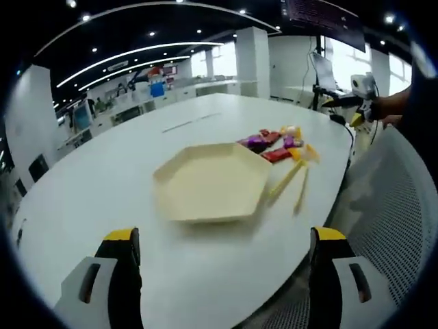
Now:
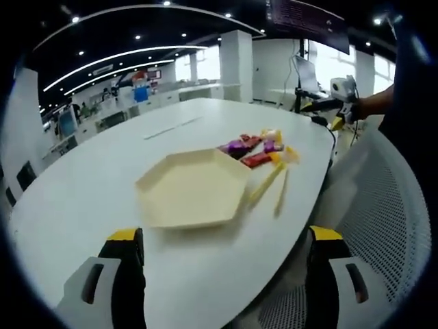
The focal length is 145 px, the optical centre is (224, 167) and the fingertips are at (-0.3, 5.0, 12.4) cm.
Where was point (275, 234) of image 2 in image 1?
[293, 233]
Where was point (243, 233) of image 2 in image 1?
[262, 230]
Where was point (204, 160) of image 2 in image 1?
[223, 154]
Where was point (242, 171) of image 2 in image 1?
[263, 165]
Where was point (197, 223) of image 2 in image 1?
[215, 217]
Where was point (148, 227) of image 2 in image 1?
[164, 221]
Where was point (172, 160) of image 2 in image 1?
[190, 152]
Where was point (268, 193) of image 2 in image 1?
[288, 190]
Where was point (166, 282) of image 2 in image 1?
[178, 278]
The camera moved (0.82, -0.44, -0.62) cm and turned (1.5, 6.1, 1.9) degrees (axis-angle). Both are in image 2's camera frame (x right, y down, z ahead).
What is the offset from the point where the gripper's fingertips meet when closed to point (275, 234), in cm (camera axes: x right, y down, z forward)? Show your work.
Match in image 1: (293, 233)
Lens distortion: too large to triangulate
Estimated depth ~ 18.9 cm
Right of the camera ~ 7.6 cm
Down from the camera ~ 10.0 cm
Offset = (right, down, depth) - fingertips = (7.6, 10.0, 18.9) - (-0.3, 5.0, 12.4) = (7.9, 5.0, 6.5) cm
Between the fingers? no
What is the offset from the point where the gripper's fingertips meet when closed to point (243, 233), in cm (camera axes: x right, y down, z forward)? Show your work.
Match in image 1: (262, 230)
Lens distortion: small
Corrected for the turn = (262, 230) rotated by (-1.5, -6.1, -1.9) degrees = (248, 232)
Shift in x = 248 - 243 = 5 px, too small to triangulate
Estimated depth ~ 19.6 cm
Right of the camera ~ 2.9 cm
Down from the camera ~ 9.7 cm
Offset = (right, down, depth) - fingertips = (2.9, 9.7, 19.6) - (-0.3, 5.0, 12.4) = (3.2, 4.7, 7.2) cm
Between the fingers? no
